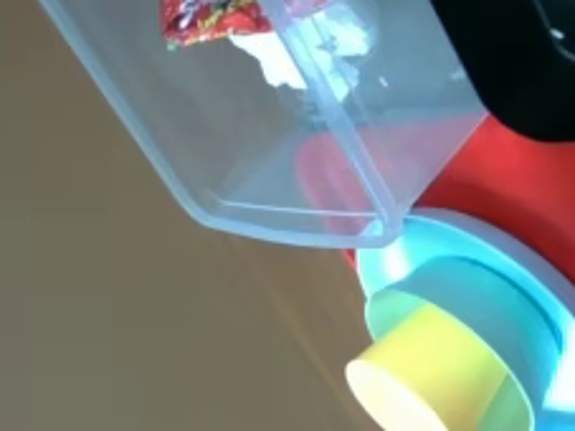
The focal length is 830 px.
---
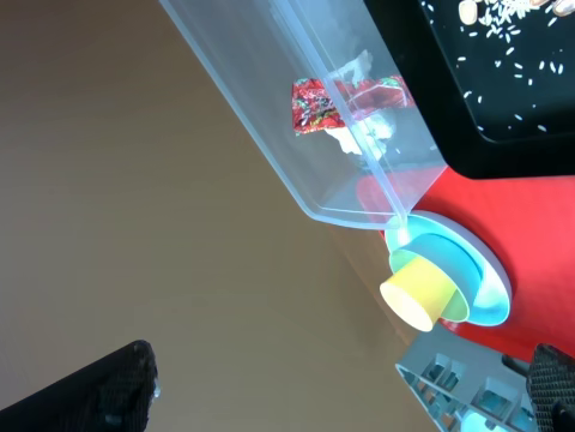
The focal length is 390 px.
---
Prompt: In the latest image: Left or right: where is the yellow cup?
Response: Right.

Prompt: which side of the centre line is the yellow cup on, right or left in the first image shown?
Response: Right.

